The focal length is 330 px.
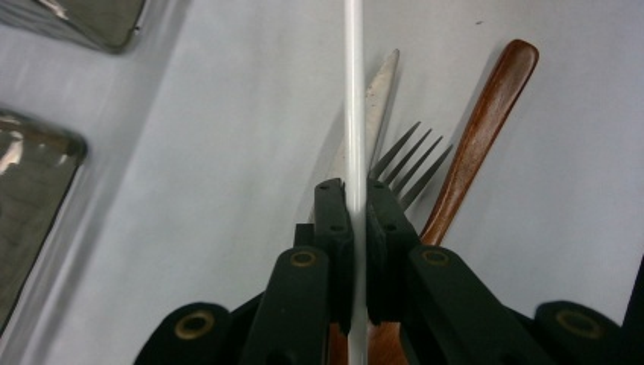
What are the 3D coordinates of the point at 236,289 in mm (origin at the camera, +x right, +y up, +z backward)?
(-40, -50, -154)

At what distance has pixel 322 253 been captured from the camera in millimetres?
73

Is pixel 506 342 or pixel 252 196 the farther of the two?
pixel 252 196

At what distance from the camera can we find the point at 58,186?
0.155 meters

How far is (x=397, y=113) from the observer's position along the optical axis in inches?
6.17

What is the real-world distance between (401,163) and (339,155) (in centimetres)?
3.2

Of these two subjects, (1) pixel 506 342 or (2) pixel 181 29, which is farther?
(2) pixel 181 29

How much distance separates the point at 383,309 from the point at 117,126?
15.8cm

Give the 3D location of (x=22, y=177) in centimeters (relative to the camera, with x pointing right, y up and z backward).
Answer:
(-12.5, 0.2, -13.6)

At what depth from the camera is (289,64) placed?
0.163 m

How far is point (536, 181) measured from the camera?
14.9 centimetres

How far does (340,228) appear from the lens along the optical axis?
0.268 feet

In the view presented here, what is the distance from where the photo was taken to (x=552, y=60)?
0.154 meters

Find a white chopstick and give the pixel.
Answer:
(353, 98)

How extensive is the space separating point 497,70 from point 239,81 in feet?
0.401

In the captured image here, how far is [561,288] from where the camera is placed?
14.4cm

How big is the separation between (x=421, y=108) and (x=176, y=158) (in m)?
0.121
